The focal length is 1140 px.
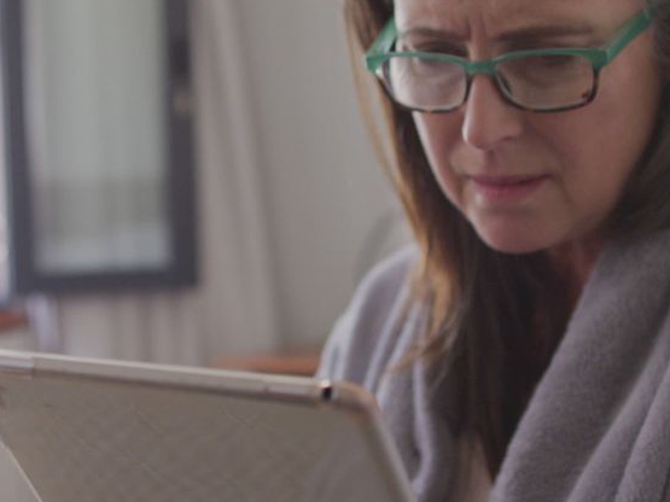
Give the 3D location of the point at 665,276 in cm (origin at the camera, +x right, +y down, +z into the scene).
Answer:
(25, 2, 86)

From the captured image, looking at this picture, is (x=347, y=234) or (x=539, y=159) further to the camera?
(x=347, y=234)

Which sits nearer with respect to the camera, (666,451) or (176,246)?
(666,451)

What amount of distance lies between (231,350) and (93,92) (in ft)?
2.18

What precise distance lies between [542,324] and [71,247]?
1.55m

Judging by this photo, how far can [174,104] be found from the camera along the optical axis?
2.51 meters

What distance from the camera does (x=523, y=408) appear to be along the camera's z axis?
40.4 inches

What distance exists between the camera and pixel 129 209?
8.26ft

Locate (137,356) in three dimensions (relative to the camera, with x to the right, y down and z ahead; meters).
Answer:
(-0.43, 0.23, 2.55)

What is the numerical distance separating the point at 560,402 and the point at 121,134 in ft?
5.82

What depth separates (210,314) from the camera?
105 inches

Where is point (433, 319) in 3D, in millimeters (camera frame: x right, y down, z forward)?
(94, 65, 1078)

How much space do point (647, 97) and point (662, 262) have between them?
0.13m

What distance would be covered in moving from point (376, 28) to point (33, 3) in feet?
4.99

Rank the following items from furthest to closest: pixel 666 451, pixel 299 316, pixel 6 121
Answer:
pixel 299 316 > pixel 6 121 > pixel 666 451

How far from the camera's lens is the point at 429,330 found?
3.53ft

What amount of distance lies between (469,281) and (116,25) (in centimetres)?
158

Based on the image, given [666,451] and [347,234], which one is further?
[347,234]

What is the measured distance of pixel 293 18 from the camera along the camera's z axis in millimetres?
2695

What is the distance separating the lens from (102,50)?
2435mm

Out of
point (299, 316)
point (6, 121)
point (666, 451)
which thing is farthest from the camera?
point (299, 316)

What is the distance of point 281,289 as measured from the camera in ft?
9.23

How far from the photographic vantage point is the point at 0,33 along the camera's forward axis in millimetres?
2318
